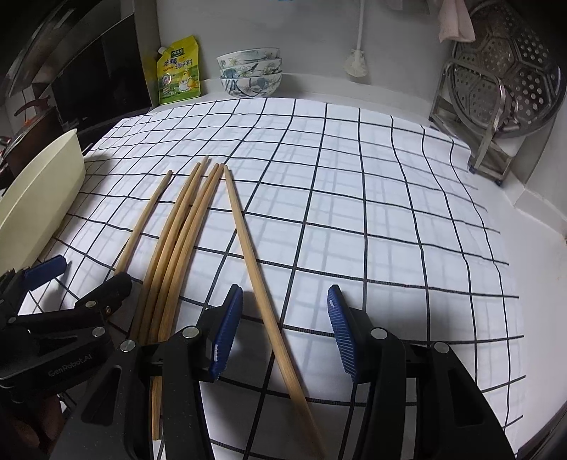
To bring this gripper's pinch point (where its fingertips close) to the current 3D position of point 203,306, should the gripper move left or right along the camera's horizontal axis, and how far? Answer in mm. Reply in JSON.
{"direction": "left", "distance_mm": 51}

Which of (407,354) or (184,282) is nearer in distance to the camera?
(407,354)

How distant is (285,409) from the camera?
8.7 centimetres

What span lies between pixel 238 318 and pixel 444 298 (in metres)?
0.138

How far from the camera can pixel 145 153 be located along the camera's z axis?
24.4 cm

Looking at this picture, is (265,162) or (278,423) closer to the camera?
(278,423)

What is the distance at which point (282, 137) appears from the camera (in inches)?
9.60

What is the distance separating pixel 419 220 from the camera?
163 millimetres

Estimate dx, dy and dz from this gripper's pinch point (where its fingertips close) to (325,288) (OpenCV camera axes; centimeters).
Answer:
(2.4, -0.8, 0.1)

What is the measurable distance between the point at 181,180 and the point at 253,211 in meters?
0.093

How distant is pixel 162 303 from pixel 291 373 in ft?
0.289

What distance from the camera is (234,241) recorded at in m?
0.151

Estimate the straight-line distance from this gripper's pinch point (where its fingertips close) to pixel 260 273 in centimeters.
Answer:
2.4

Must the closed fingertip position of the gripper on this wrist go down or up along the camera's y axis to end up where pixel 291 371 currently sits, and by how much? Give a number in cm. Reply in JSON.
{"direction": "down", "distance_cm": 3.1}

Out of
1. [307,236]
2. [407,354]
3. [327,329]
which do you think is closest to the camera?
[407,354]

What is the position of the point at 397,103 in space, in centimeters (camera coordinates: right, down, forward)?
(24.5, -30.1, 35.7)

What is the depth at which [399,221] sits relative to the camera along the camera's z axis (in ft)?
0.534

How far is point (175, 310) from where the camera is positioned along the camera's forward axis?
119 mm

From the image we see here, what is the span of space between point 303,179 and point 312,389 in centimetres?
16.6

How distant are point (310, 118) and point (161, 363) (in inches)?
12.25

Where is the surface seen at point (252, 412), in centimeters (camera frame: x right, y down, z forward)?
(-1.7, 8.8, 8.6)

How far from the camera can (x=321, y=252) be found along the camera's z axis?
146 millimetres

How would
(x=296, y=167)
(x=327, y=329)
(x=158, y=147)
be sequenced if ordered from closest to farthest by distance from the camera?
1. (x=327, y=329)
2. (x=296, y=167)
3. (x=158, y=147)

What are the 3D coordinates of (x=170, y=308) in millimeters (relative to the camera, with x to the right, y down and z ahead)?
(-70, 41, 116)

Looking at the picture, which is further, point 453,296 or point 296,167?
point 296,167

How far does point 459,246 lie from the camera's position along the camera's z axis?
14.5 cm

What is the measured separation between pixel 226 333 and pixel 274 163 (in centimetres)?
17.4
